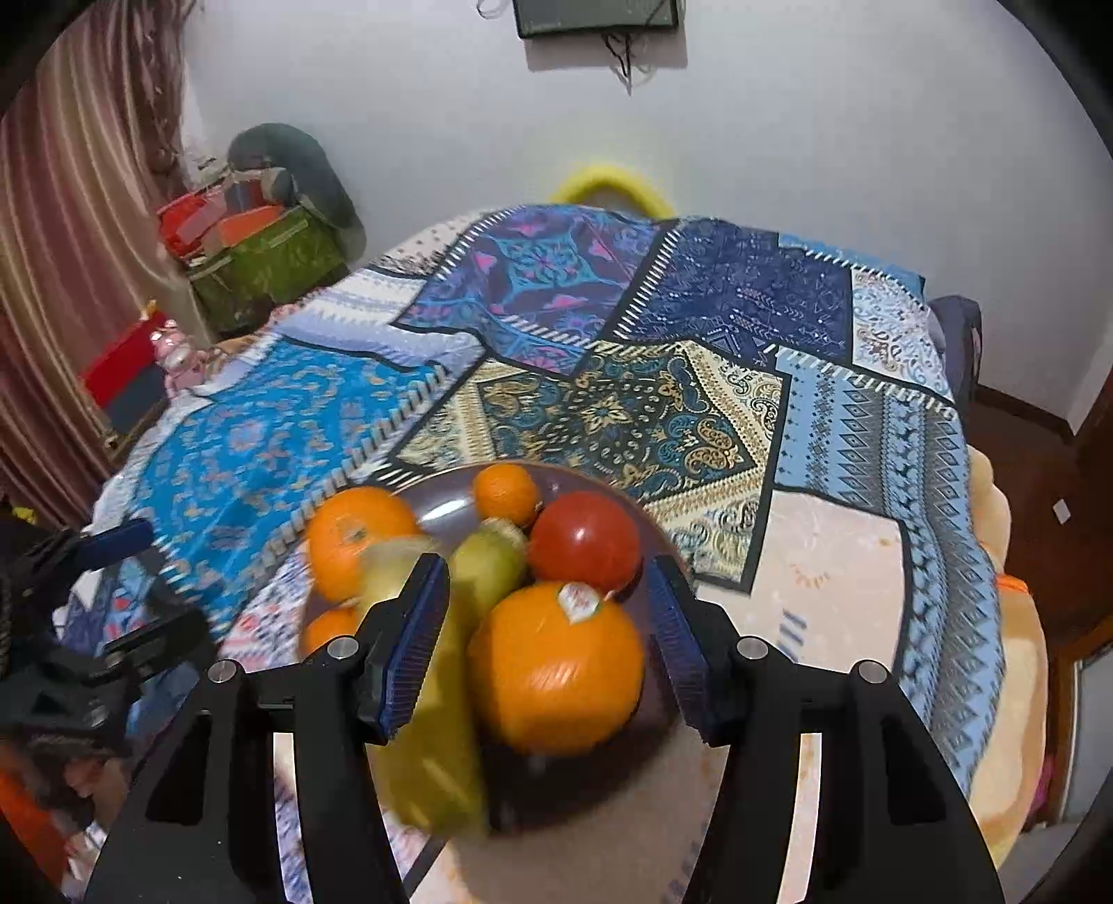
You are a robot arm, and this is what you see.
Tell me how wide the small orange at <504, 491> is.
roughly 3.4 centimetres
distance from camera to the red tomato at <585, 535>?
About 17.3 centimetres from the camera.
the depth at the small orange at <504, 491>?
Roughly 20.7 centimetres from the viewpoint.
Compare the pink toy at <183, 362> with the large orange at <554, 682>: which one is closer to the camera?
The nearer one is the large orange.
